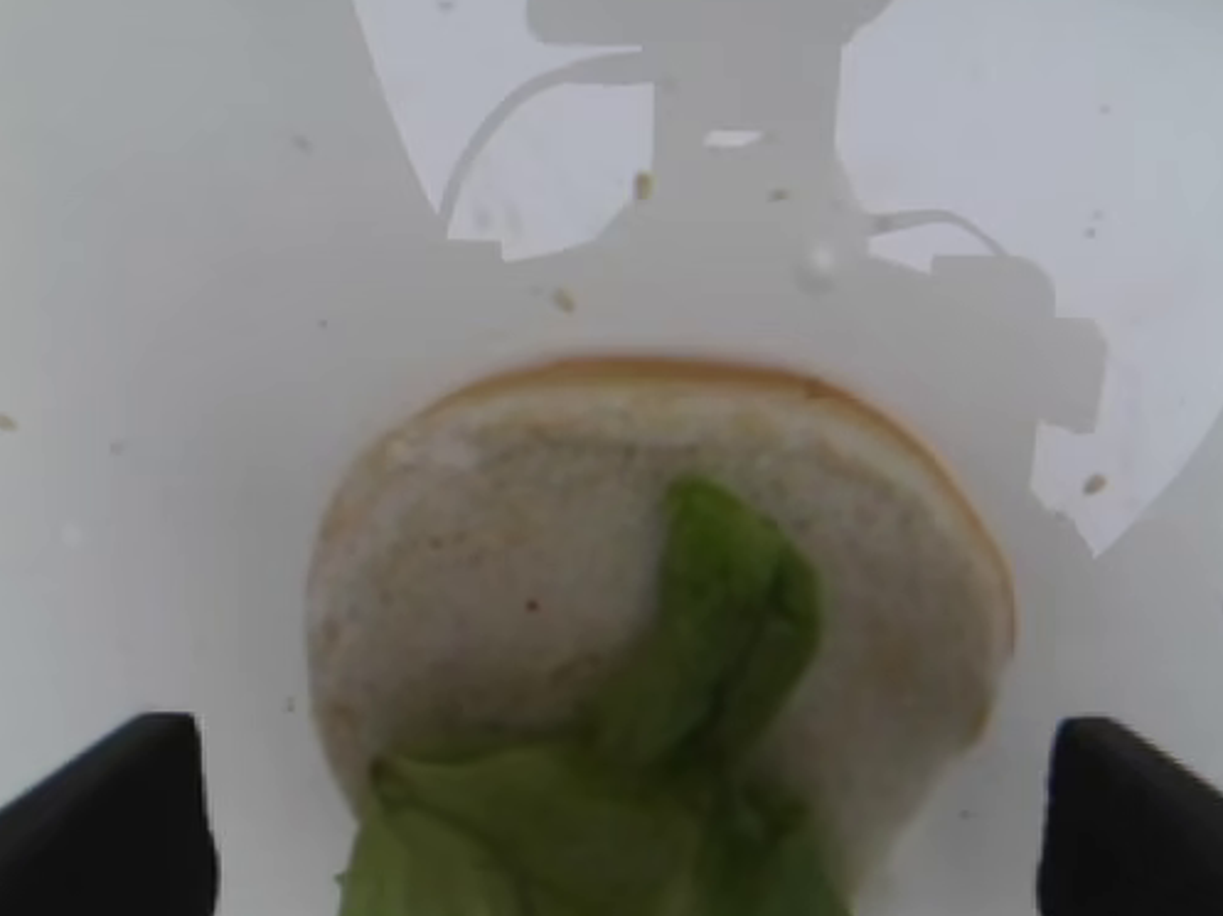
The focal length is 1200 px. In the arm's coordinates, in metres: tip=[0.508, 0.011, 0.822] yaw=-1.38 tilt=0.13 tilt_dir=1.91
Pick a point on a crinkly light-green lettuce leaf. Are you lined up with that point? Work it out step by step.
Crinkly light-green lettuce leaf: at (638, 897)
Where the gripper would land: (651, 687)
Offset right in the image: about 0.000 m
Offset up in the image: about -0.021 m
Image right, in the arm's axes = (cos(yaw), sin(yaw)) = (cos(-1.38), sin(-1.38)) = (0.190, -0.982)
Image up, in the arm's axes = (-sin(yaw), cos(yaw)) = (0.982, 0.190)
Move = offset right * image right + offset up * image up = 0.000 * (0.190, -0.982) + (-0.021) * (0.982, 0.190) = (-0.021, -0.004) m
New position = tip + move = (0.508, 0.011) + (-0.021, -0.004) = (0.487, 0.007) m
Distance to move = sqrt((-0.021)^2 + (-0.004)^2) = 0.021 m
Lined up (within 0.02 m)? 0.021 >= 0.02, so no
